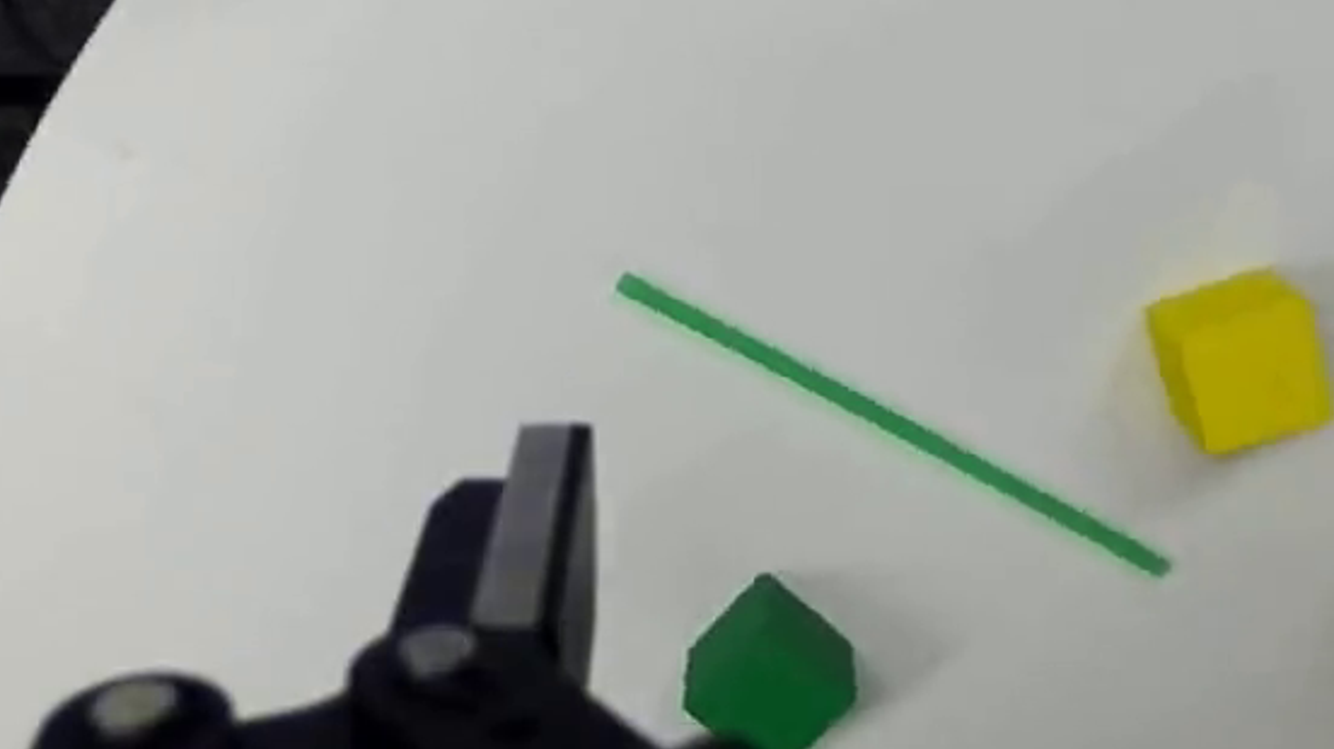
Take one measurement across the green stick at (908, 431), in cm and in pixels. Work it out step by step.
Actual size ~ 25.2 cm
Edges: (619, 277), (1167, 569)
Size in the image = sqrt((1167 - 619)**2 + (569 - 277)**2) = 621 px
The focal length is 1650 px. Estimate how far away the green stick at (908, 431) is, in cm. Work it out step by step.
Distance from the camera = focal length * actual size / size in the image = 1650 * 25.2 / 621 = 67.0 cm
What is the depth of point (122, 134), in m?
0.639
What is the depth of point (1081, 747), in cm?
69.2
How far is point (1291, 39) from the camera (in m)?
0.620
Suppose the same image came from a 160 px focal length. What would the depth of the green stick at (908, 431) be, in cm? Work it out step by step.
Distance from the camera = focal length * actual size / size in the image = 160 * 25.2 / 621 = 6.5 cm
